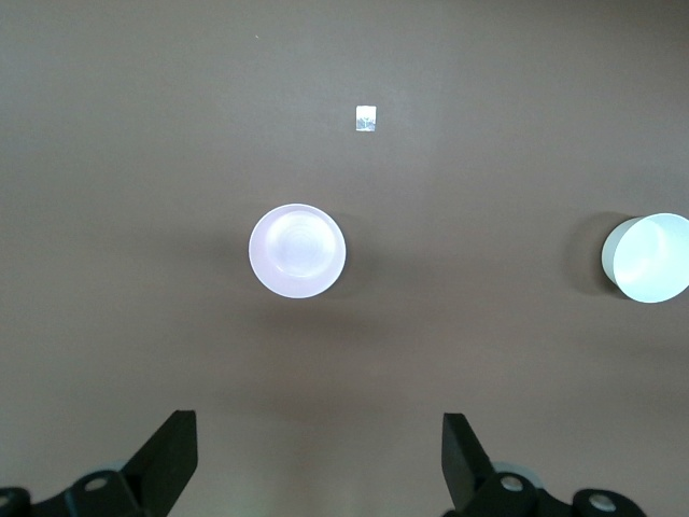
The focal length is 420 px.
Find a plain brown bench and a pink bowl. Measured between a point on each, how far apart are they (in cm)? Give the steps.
Plain brown bench: at (129, 162), depth ≈ 52.3 cm
Pink bowl: at (297, 249), depth ≈ 55.1 cm
Gap in the image plane ≈ 23.6 cm
Depth gap = 55.1 − 52.3 = 2.8 cm
Distance = √(gap in the image plane² + depth gap²) = √(23.6² + 2.8²) = 23.8 cm
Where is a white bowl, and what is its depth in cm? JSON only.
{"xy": [646, 259], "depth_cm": 57.9}
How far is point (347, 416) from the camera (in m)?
0.620
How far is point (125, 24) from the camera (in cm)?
48.4
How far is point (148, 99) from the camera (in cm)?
50.6
